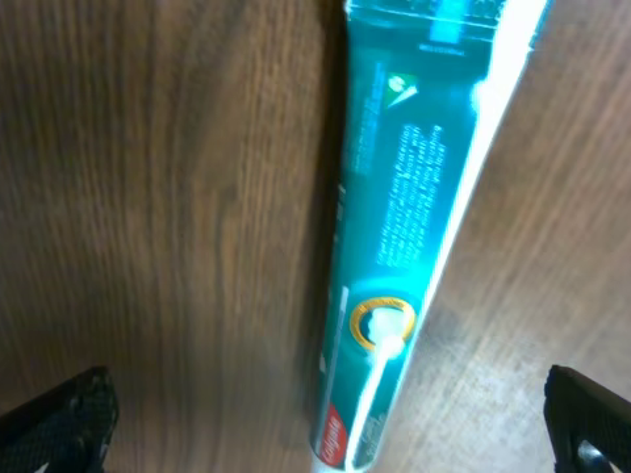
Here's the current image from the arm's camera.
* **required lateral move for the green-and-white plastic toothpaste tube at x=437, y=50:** Right.
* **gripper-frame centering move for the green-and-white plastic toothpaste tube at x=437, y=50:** 2.1 cm to the right; 7.0 cm up.
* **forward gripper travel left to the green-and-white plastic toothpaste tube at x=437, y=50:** 1.1 cm.
